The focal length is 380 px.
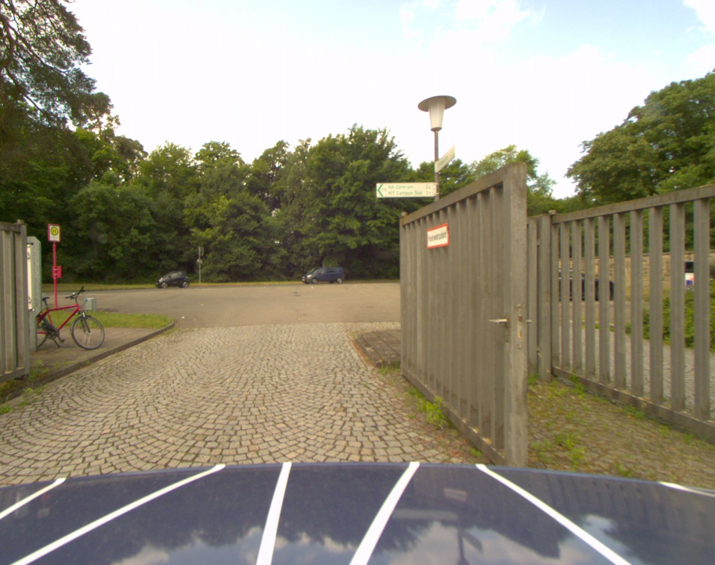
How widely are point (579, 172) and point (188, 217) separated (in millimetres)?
42489

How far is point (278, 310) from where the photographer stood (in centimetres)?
1528

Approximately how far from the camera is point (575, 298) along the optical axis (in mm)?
5207

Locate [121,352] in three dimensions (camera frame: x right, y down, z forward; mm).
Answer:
(-5018, 1511, 7296)

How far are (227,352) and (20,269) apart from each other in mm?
4160

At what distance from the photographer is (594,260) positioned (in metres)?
4.93

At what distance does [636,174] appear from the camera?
43.4m

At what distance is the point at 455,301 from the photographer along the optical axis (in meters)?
3.63

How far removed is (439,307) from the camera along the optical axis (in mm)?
4028

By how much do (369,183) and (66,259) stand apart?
34.6 m

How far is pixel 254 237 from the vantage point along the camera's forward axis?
4368 cm

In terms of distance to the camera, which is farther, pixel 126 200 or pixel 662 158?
pixel 662 158

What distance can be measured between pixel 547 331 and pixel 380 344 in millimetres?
3232

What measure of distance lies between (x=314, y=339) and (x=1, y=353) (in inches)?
240

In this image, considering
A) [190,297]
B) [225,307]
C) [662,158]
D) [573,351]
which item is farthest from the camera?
[662,158]

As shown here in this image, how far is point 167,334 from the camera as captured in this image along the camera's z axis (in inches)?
384

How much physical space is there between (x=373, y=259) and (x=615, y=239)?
47.4 metres

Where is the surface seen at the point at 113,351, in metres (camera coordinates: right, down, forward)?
(-5.26, 1.49, 7.36)

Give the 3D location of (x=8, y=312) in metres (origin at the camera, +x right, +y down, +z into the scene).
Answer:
(-4.73, 0.42, 4.36)

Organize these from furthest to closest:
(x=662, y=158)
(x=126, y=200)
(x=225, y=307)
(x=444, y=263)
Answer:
(x=662, y=158) > (x=126, y=200) > (x=225, y=307) > (x=444, y=263)

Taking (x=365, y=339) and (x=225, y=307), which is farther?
(x=225, y=307)

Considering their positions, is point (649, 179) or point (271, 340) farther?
point (649, 179)

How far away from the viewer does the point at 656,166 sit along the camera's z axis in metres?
49.1
